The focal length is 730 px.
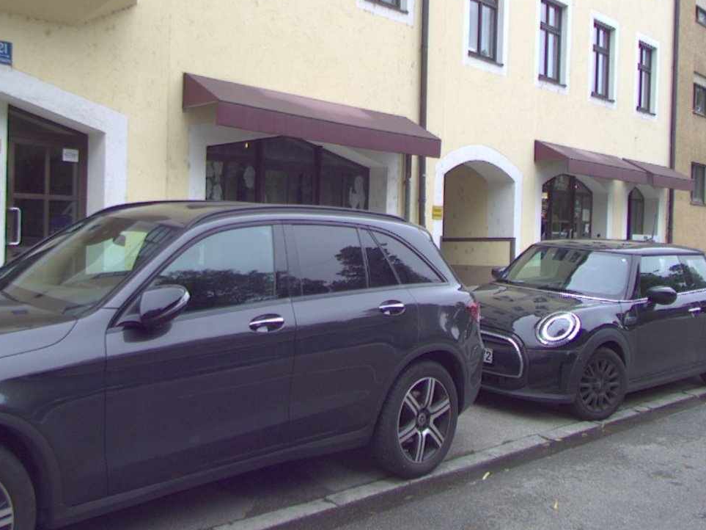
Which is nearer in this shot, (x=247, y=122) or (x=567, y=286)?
(x=567, y=286)

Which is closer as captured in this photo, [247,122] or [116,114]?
[116,114]

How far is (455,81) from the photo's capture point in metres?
14.3

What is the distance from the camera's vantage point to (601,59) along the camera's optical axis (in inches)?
761

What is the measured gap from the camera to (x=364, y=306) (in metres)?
4.27

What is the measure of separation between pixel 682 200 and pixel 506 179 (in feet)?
30.7

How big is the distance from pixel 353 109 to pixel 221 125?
2.49 m

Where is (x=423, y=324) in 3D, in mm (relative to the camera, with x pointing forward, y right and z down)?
(4678, 426, 355)

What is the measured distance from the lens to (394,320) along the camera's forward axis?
4.40m

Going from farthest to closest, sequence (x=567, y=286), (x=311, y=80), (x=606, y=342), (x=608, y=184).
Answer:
(x=608, y=184), (x=311, y=80), (x=567, y=286), (x=606, y=342)

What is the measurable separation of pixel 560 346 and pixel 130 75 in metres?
6.02

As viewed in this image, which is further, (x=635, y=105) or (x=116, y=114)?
(x=635, y=105)

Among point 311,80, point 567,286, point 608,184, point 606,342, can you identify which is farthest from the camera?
point 608,184

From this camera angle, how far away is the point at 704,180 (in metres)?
25.3

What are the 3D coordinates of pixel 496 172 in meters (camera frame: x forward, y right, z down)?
(16.23, 3.06, -1.95)

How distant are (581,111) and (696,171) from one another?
790 centimetres

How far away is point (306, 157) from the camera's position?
1253cm

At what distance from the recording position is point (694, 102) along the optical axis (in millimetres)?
23737

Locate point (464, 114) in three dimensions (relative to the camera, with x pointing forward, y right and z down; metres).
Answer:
(14.52, 2.14, -2.86)

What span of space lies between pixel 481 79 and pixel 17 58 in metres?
9.67

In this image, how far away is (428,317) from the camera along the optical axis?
4.63 m

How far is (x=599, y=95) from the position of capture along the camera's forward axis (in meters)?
18.8

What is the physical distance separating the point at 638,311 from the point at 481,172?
34.1 ft
